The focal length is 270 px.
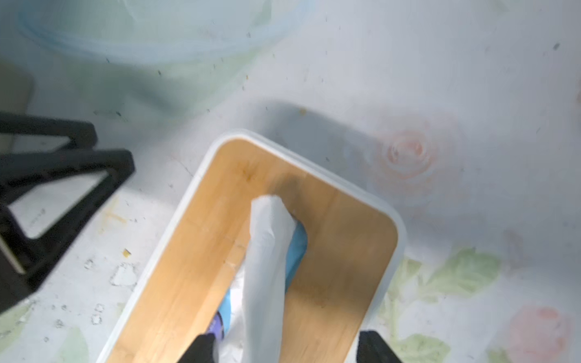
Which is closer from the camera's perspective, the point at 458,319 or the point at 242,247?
the point at 242,247

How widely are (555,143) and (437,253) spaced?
0.123m

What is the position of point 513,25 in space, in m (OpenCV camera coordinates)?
(0.185, -0.121, 0.240)

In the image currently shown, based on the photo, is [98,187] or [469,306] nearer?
[98,187]

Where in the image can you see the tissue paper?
[266,272]

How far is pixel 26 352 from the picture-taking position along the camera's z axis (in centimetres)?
20.9

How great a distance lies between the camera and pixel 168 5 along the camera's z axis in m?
0.254

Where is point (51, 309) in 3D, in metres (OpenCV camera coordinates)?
(-0.195, 0.097, 0.213)

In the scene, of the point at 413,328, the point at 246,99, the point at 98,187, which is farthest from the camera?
the point at 246,99

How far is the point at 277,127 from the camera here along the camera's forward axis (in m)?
0.231

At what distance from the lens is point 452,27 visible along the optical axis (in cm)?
24.1

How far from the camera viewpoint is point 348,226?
0.509 feet

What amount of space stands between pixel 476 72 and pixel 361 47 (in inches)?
3.73

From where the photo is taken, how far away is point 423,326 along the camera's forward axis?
0.204 metres

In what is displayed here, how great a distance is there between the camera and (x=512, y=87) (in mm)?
231

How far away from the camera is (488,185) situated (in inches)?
8.64

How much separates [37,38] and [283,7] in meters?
0.235

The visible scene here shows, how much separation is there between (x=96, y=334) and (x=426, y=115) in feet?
1.021
